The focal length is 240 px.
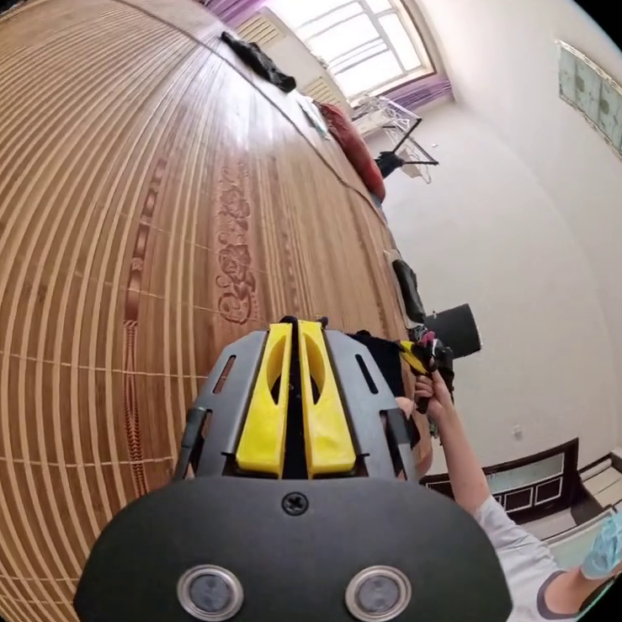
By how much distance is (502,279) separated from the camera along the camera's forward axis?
3091 mm

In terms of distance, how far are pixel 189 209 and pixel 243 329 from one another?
8.65 inches

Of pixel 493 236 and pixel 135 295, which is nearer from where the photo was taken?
pixel 135 295

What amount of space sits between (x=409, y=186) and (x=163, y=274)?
512.5cm

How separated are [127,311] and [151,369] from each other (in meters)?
0.074

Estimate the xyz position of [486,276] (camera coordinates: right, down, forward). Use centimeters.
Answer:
(285.7, -59.1, 327.5)

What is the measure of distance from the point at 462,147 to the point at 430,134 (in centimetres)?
84.5

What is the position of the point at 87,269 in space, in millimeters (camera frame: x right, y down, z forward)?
(-246, -51, 189)

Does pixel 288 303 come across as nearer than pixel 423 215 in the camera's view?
Yes

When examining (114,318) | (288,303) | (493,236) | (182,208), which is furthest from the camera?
(493,236)

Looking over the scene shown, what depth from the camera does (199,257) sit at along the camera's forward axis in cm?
33.7

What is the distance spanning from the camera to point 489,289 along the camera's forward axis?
10.591 ft

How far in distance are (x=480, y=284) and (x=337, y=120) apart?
3264mm

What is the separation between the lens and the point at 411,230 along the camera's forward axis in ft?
13.646

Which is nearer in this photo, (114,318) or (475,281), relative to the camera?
(114,318)

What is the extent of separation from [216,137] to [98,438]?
0.616m

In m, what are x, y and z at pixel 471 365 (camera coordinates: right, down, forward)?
(2.638, 0.845, 3.317)

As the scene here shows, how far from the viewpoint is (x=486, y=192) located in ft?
10.696

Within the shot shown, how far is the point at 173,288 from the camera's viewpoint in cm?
28.5

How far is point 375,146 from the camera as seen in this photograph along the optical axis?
13.571 ft

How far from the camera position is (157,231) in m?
0.284

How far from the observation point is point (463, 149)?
138.84 inches

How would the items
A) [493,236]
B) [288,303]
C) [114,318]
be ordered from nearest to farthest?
[114,318], [288,303], [493,236]
